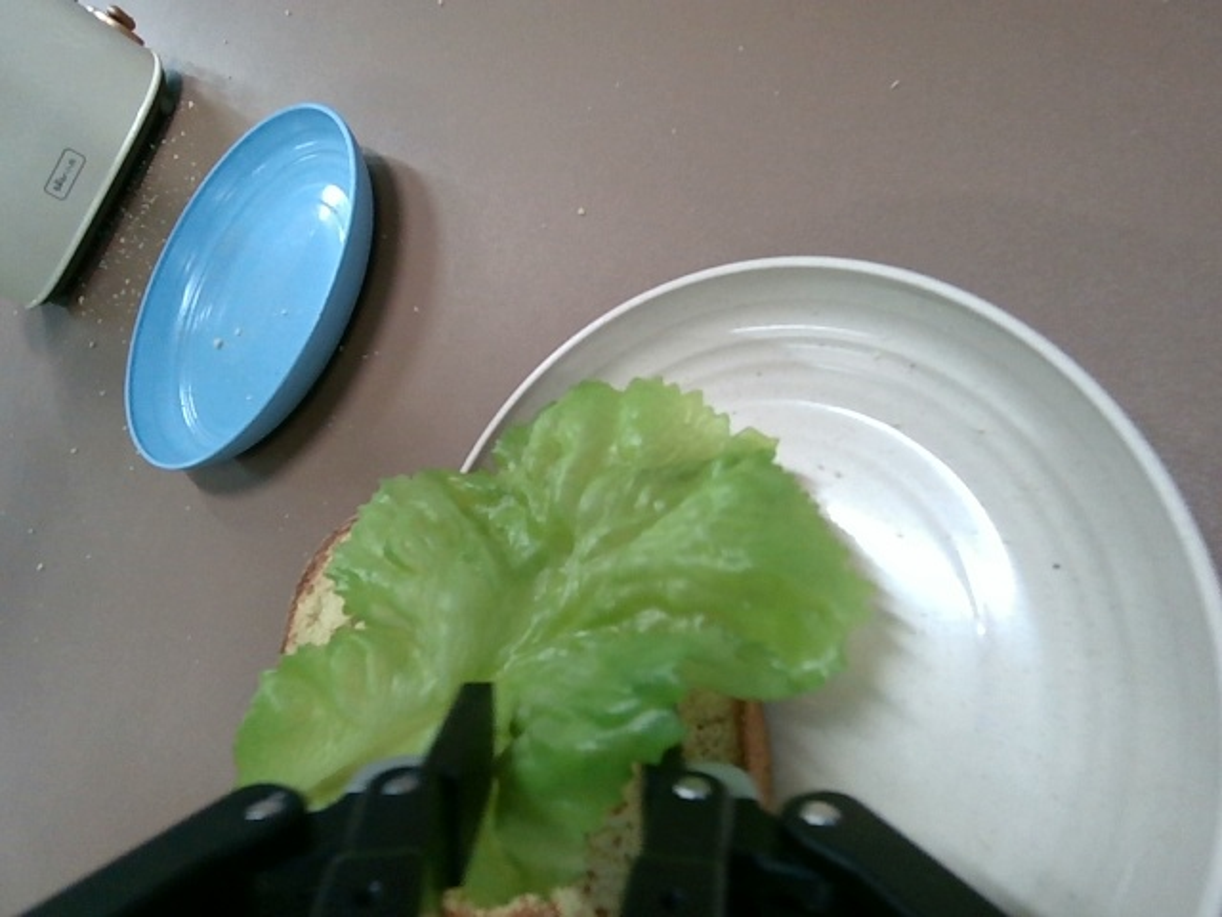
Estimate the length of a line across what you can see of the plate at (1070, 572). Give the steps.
True span ≈ 10.5 cm
Opposite edges: (773, 741), (1119, 409)
Apparent span = √((1119 - 773)² + (741 - 409)²) = 480 px
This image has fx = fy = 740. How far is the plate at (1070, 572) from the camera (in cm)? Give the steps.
Depth = focal length × true span / apparent span = 740 × 10.5 / 480 = 16.2 cm
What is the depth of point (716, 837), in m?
0.104
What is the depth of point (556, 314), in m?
0.270
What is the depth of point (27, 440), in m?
0.563
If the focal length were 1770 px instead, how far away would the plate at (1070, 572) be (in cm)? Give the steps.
Depth = focal length × true span / apparent span = 1770 × 10.5 / 480 = 38.7 cm
